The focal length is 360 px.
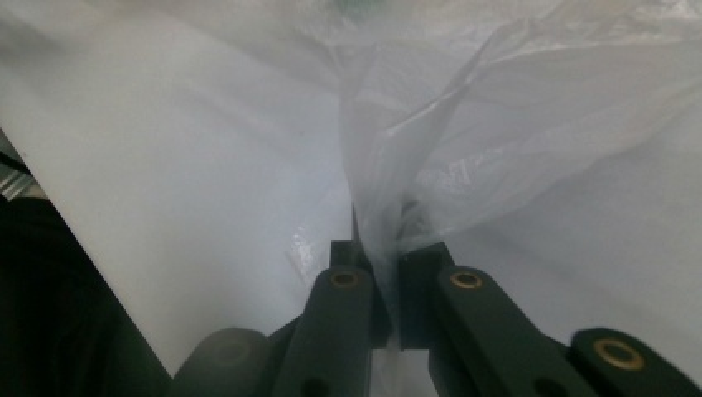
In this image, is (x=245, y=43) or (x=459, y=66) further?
(x=245, y=43)

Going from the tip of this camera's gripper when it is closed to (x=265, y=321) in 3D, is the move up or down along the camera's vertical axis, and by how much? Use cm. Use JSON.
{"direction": "down", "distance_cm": 3.8}

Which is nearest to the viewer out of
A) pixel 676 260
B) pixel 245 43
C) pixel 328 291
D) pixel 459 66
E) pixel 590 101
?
pixel 328 291

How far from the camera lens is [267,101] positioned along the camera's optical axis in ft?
0.601

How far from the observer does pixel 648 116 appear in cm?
13.1

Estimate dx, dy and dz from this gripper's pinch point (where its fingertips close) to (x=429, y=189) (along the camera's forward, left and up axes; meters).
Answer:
(0.017, -0.020, 0.010)

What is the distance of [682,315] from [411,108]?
0.392ft

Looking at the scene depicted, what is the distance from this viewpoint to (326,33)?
19.6cm

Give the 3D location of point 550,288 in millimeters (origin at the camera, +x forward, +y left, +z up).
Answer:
(121, -68, -31)

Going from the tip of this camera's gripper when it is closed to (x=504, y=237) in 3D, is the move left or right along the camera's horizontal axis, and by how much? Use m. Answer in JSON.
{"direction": "right", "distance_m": 0.041}

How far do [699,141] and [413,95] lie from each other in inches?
4.38

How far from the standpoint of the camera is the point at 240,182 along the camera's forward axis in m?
0.162

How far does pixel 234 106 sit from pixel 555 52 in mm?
156

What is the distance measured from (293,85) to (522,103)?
0.109 meters

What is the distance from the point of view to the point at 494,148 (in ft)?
0.463

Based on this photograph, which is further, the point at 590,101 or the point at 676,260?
the point at 590,101

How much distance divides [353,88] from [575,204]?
0.349 feet

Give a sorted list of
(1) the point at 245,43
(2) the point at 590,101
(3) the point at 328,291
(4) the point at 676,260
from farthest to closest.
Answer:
(1) the point at 245,43, (2) the point at 590,101, (4) the point at 676,260, (3) the point at 328,291

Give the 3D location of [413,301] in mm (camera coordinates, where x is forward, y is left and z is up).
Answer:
(77, -13, -22)

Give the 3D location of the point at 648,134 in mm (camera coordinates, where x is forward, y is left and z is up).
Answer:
(127, -106, 23)

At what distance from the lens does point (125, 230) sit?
6.18 inches

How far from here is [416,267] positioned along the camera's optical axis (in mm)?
78

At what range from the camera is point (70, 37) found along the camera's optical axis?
24.2cm

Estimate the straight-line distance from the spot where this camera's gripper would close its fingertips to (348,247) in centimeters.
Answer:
2.8

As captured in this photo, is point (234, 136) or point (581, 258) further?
point (234, 136)

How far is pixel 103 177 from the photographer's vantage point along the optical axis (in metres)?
0.175
